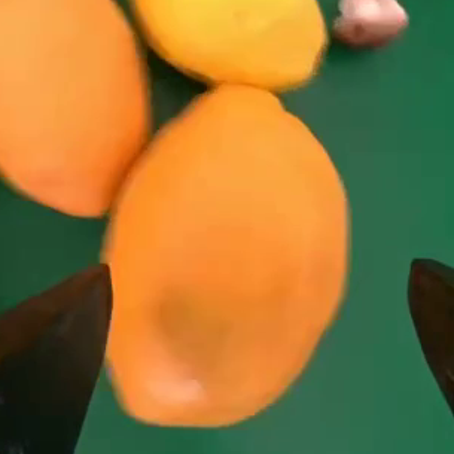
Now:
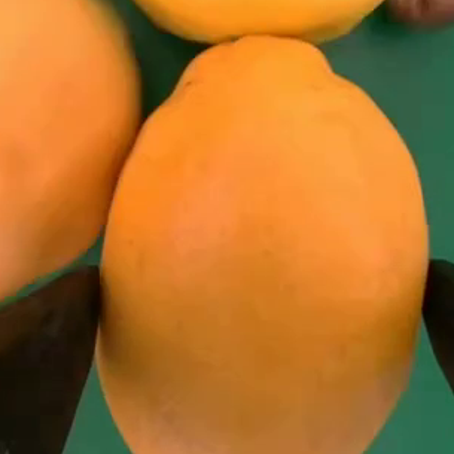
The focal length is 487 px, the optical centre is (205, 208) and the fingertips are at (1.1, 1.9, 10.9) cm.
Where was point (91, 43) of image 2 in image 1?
[121, 45]
